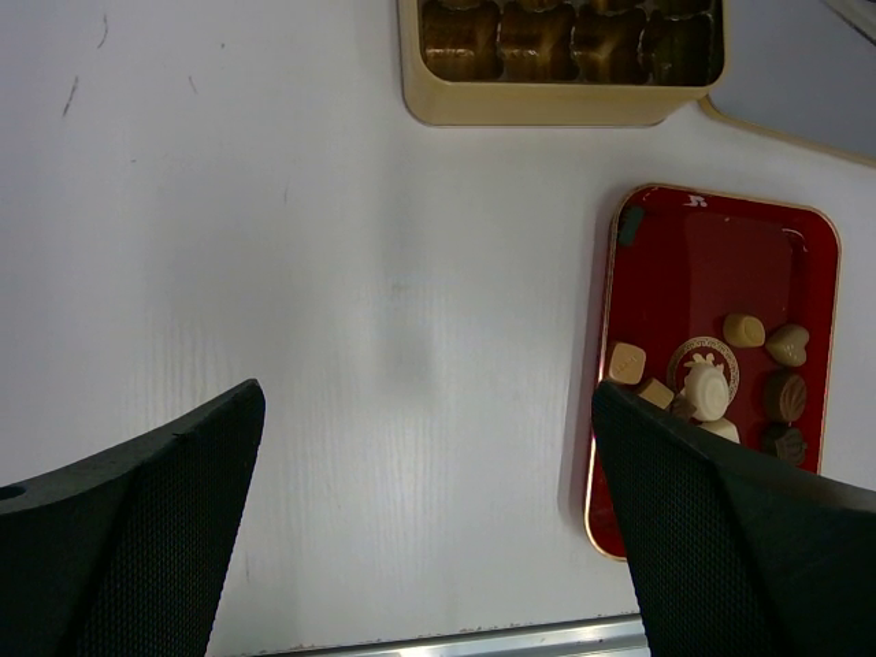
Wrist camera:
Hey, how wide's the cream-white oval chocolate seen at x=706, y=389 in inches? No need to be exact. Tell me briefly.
Looks like 1 in.
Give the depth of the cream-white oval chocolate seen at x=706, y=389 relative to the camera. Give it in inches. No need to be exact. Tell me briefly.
The cream-white oval chocolate seen at x=706, y=389 sits about 14 in away.
